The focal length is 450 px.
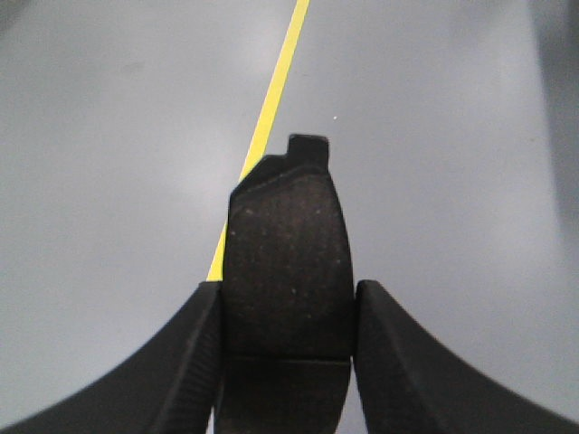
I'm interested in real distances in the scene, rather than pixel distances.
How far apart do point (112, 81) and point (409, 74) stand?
111.5 cm

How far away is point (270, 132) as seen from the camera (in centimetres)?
154.2

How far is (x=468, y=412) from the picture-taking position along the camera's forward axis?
0.211ft

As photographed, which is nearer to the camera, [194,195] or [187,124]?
[194,195]

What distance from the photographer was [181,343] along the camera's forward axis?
0.284 feet

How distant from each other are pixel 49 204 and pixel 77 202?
0.277ft

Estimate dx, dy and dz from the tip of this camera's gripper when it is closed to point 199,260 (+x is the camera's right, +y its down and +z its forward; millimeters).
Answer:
(-252, 131, 1139)

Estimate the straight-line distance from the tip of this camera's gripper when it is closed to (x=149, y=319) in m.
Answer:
1.136

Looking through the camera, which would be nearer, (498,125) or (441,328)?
(441,328)

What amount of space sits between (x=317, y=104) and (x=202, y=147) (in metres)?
0.446

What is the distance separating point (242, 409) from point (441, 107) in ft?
5.381

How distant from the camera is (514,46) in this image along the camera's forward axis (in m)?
1.802

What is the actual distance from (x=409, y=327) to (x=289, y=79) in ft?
5.507

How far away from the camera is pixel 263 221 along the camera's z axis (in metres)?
0.118

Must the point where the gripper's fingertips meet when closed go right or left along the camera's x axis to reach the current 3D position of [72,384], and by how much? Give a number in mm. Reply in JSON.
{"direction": "left", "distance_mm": 515}

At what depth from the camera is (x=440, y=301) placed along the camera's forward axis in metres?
1.196

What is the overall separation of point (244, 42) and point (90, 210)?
91.1 cm

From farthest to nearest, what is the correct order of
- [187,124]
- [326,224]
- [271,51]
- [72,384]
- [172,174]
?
1. [271,51]
2. [187,124]
3. [172,174]
4. [72,384]
5. [326,224]

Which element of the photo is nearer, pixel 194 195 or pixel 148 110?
pixel 194 195

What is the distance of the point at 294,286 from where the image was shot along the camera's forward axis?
11.7 cm

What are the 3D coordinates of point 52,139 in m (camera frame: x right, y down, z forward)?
(-0.796, -0.217, 1.521)

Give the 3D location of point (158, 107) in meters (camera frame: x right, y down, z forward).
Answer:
(-0.466, -0.346, 1.606)

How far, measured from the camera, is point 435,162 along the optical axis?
1.466 metres

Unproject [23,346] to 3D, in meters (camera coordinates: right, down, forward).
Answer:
(-0.665, 0.357, 1.129)

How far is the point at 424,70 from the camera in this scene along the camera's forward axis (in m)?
1.722

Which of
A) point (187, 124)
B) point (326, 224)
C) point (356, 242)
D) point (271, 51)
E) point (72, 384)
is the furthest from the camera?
point (271, 51)

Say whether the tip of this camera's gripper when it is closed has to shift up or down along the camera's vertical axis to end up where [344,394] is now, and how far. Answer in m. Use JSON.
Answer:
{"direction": "down", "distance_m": 0.021}
